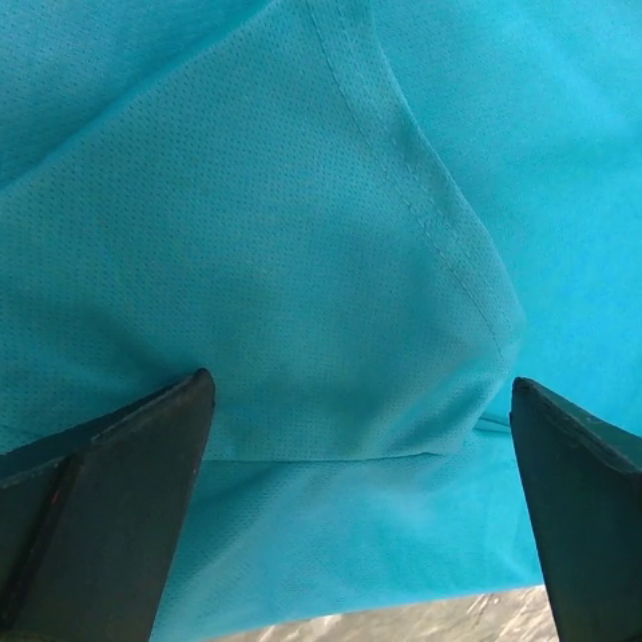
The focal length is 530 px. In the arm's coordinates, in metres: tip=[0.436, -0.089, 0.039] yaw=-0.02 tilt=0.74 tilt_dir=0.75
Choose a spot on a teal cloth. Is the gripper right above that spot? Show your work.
Teal cloth: pixel (320, 201)
Spot straight below the gripper: (326, 360)
Offset right in the picture ≈ 0.000 m
Offset up in the picture ≈ 0.050 m
Picture right, in the arm's axes = (cos(yaw), sin(yaw)) = (cos(-0.02), sin(-0.02)) = (1.000, -0.020)
Picture up, in the arm's axes = (-sin(yaw), cos(yaw)) = (0.020, 1.000)
Move = offset right × picture right + offset up × picture up = 0.000 × (1.000, -0.020) + 0.050 × (0.020, 1.000) = (0.001, 0.050) m
Goal = tip + move = (0.436, -0.089) + (0.001, 0.050) = (0.437, -0.039) m
Distance to move = √(0.001² + 0.050²) = 0.050 m
Lined up (within 0.02 m)? 0.050 ≥ 0.02, so no
